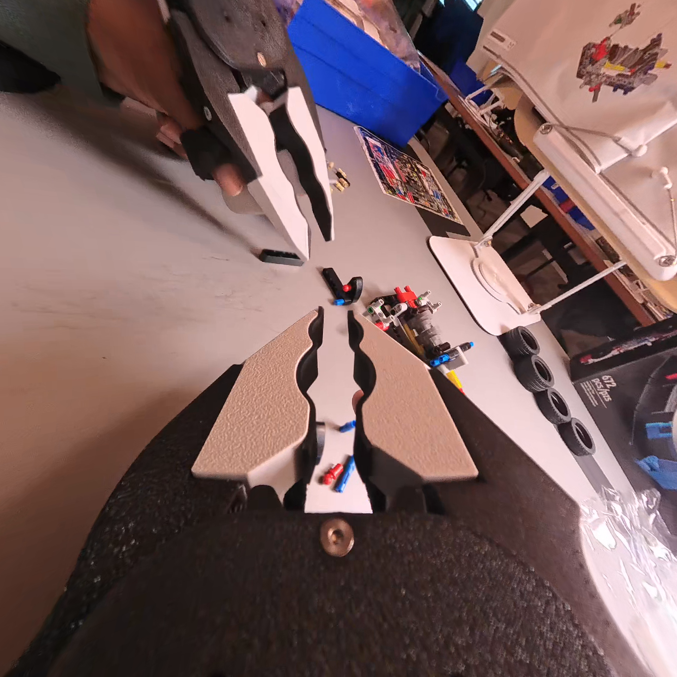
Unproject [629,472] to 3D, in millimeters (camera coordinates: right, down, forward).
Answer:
(379, 175, 370)

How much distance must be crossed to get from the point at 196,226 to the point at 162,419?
0.143 metres

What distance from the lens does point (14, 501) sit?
106 millimetres

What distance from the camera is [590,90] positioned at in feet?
0.984

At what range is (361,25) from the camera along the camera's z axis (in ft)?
1.301

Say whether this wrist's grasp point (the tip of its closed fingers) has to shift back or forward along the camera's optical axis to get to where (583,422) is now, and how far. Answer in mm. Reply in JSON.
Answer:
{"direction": "forward", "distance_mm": 232}

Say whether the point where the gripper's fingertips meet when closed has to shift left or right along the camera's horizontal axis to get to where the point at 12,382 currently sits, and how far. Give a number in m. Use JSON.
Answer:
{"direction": "left", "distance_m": 0.139}

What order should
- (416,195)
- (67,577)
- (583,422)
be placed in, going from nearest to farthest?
(67,577), (583,422), (416,195)

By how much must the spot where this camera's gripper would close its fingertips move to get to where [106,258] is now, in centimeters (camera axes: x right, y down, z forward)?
(-13.6, -3.2, 1.3)

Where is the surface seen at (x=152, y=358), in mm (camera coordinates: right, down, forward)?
(-100, 11, 154)

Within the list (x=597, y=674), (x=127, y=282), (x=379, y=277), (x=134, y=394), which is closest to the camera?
(x=597, y=674)

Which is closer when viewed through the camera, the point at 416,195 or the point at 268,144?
the point at 268,144

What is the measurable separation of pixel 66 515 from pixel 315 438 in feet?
0.362

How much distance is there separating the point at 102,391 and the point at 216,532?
125 millimetres

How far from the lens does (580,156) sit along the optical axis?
1.016 ft

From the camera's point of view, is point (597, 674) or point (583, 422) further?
point (583, 422)

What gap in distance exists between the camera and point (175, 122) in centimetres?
19.1

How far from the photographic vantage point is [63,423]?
12.3 cm

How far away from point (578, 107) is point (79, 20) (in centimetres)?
43.4

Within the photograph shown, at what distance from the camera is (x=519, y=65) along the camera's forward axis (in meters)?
0.335

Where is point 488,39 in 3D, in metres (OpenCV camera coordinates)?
(0.191, -0.380, 0.361)

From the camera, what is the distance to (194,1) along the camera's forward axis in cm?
13.4

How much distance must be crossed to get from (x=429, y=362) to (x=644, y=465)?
1.153 feet

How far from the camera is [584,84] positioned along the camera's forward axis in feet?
0.990

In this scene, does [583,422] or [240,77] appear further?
[583,422]

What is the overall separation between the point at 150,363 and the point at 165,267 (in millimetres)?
68

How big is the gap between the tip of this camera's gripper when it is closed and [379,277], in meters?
0.165
